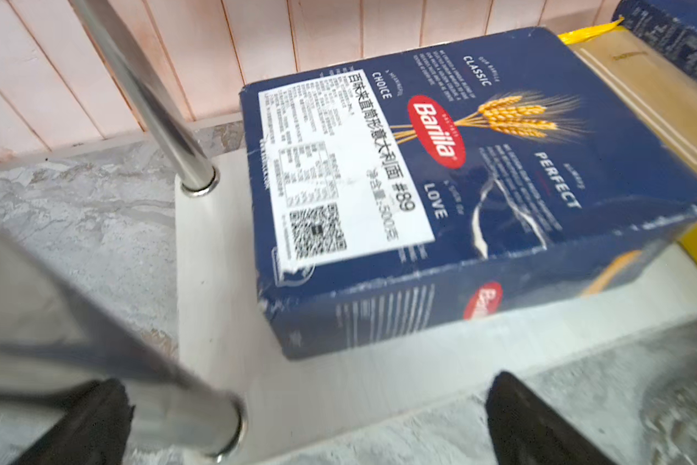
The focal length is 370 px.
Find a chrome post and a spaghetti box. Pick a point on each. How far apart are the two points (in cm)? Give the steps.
Chrome post: at (124, 55), depth ≈ 19.2 cm
Spaghetti box: at (465, 185), depth ≈ 16.6 cm
Difference across the image ≈ 17.7 cm
Depth difference = 19.2 - 16.6 = 2.6 cm
Total distance = √(difference across the image² + depth difference²) = √(17.7² + 2.6²) = 17.9 cm
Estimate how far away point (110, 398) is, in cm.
8.5
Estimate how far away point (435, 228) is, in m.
0.156
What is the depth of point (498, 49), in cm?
22.4
